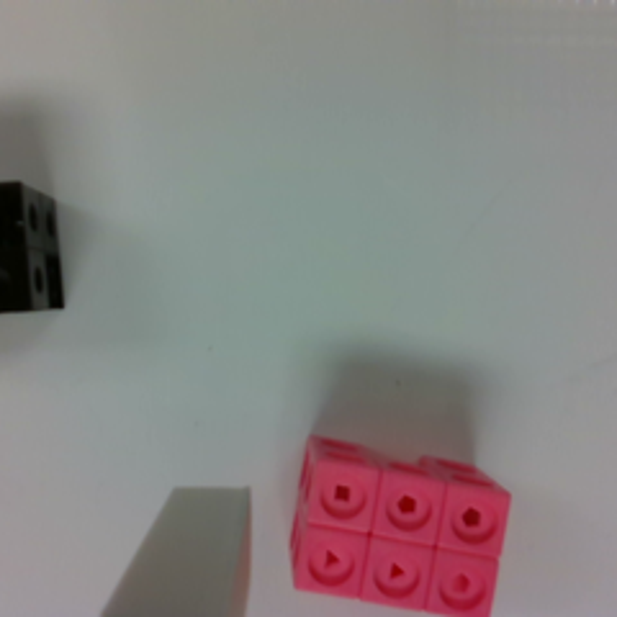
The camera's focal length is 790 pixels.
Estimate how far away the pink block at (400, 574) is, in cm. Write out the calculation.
Real size ≈ 2.0 cm
Edge pixels: (365, 569), (431, 579)
Apparent size = √((431 - 365)² + (579 - 569)²) = 67 px
Distance from the camera = focal length × real size / apparent size = 790 × 2.0 / 67 = 23.6 cm
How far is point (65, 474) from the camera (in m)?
0.270
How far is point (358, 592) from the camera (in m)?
0.234
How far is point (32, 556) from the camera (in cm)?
27.0
